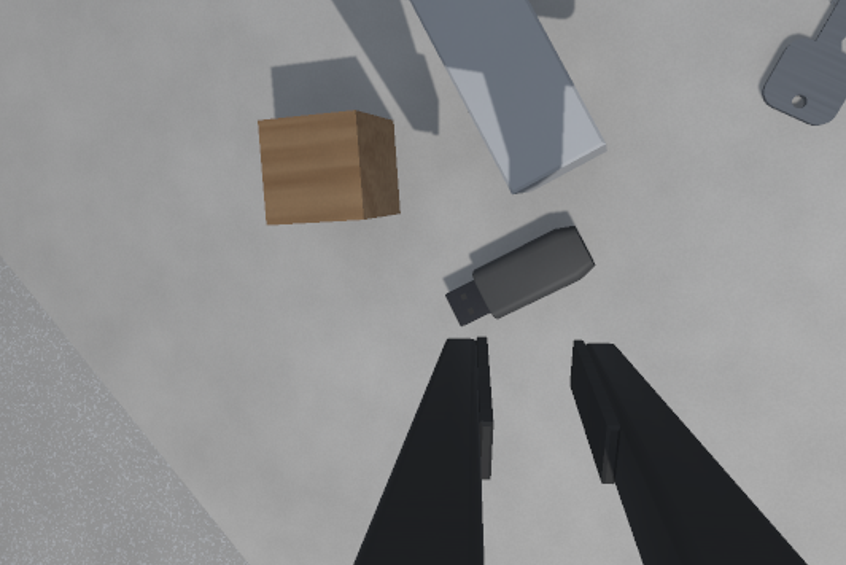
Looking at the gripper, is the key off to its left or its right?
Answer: right
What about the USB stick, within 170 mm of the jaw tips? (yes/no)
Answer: yes
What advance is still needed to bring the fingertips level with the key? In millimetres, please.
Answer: 71
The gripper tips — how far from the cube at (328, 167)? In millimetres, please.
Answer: 92
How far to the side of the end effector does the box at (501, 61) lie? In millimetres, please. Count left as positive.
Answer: 3
